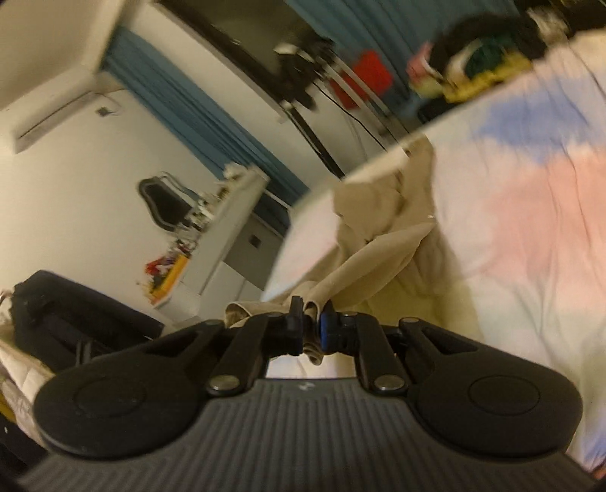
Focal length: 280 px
farther one between the bedspread @ x=530, y=235 and the dark bag @ x=76, y=314: the dark bag
farther one between the black chair @ x=167, y=204 and the point at x=490, y=154: the black chair @ x=167, y=204
farther one between the white desk @ x=235, y=227 and the point at x=386, y=133: the white desk @ x=235, y=227
farther one between the point at x=175, y=182 and the point at x=375, y=49: the point at x=175, y=182
lens-to-point at x=186, y=254 distance: 1.50 metres
lens-to-point at x=288, y=14 distance: 1.43 metres
